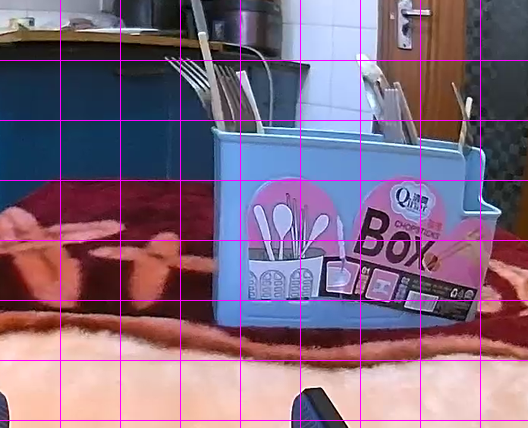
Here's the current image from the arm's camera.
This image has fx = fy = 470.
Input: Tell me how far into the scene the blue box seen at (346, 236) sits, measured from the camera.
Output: 26 cm
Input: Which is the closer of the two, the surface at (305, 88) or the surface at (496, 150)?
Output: the surface at (496, 150)
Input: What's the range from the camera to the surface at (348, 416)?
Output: 19 cm
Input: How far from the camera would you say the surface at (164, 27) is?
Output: 123 cm
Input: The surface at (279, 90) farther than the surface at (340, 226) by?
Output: 127 cm
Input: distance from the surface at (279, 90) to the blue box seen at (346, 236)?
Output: 133 cm
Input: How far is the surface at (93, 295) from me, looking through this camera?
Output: 28 cm
